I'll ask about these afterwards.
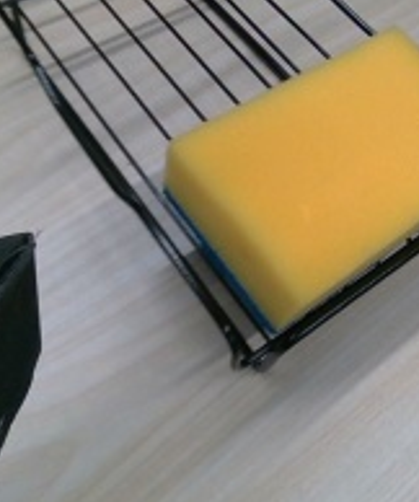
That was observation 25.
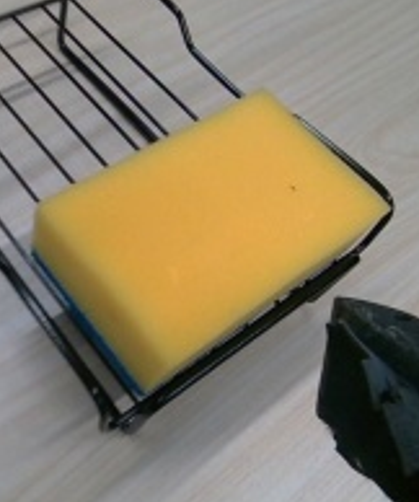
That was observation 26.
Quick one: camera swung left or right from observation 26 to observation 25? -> left
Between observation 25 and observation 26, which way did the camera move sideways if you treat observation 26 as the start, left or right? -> left
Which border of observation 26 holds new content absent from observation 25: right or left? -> right
